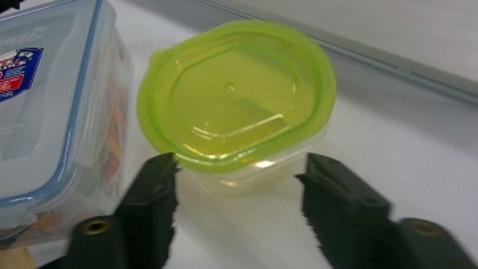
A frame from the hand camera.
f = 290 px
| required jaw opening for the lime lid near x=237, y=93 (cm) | 10.4 |
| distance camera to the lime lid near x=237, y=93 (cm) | 16.1 |
